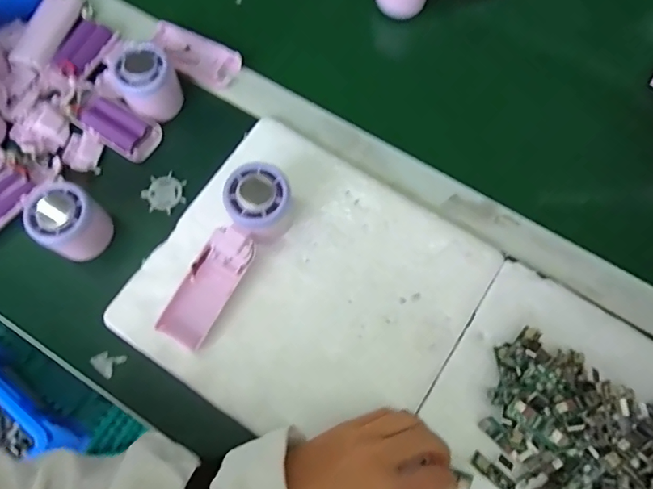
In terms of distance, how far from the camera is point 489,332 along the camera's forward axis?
0.411m

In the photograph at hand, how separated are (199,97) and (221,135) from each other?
60mm

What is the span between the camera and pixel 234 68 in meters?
0.498

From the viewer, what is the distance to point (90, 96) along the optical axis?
1.613ft

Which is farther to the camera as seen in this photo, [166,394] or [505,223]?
[505,223]

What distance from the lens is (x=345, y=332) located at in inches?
15.84

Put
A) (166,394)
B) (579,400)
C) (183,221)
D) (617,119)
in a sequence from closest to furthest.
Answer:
(579,400) → (166,394) → (183,221) → (617,119)

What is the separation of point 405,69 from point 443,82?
0.047 meters

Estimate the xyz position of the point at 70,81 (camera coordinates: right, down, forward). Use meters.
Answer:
(-0.257, -0.165, 0.478)

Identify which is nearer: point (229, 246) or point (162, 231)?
point (229, 246)

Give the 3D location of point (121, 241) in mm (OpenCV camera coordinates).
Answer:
(-194, -3, 446)

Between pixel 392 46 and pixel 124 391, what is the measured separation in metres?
0.473

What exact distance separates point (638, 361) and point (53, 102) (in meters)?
0.601

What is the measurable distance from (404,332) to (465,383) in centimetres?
6.5

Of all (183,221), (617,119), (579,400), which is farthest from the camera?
(617,119)

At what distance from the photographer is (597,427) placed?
0.364 meters

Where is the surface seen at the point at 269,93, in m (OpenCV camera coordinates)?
(-0.060, -0.159, 0.503)

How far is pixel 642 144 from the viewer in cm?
52.7

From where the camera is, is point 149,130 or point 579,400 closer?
point 579,400

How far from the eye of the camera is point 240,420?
38.3 cm

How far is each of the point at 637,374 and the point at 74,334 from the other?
1.583 feet

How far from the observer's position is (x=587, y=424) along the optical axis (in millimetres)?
362

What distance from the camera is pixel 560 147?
57.2 centimetres
